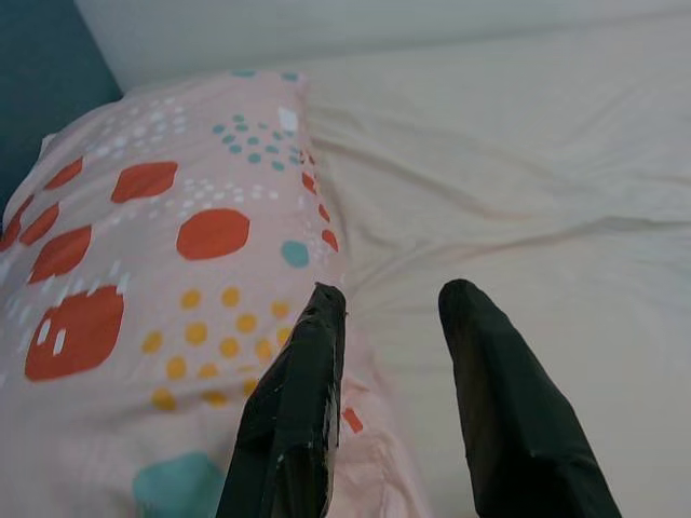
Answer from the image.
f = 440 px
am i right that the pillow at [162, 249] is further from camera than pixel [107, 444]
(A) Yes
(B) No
A
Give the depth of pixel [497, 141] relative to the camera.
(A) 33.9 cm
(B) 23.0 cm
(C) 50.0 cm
C
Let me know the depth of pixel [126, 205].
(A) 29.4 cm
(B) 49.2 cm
A
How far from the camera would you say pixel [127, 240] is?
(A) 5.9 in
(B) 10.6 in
B
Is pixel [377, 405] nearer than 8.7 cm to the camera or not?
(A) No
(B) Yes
A
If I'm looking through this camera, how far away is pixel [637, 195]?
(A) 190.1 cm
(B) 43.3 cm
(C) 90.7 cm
B
